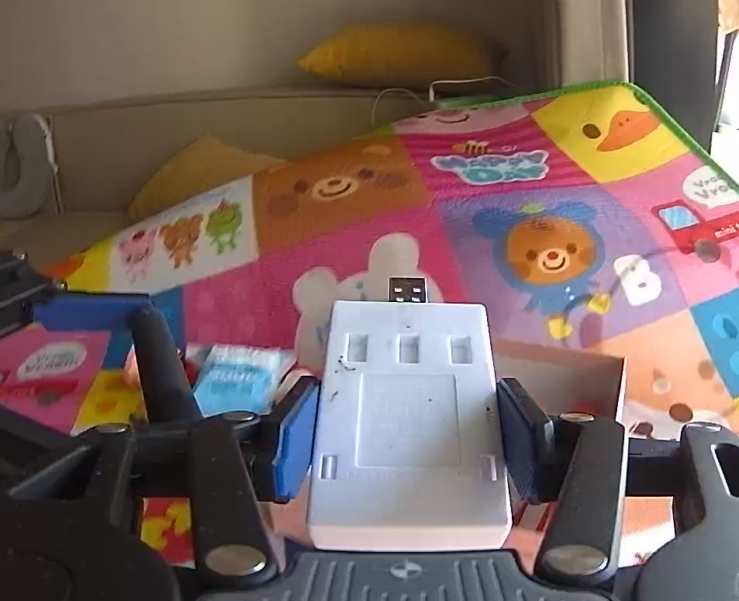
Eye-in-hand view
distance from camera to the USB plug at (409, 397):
14.1 cm
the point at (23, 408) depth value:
49.5 cm
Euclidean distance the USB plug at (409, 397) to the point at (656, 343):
43.1 cm
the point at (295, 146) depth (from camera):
124.7 cm
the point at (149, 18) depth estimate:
144.4 cm
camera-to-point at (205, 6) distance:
139.6 cm
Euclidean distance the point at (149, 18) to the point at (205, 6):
19.3 cm
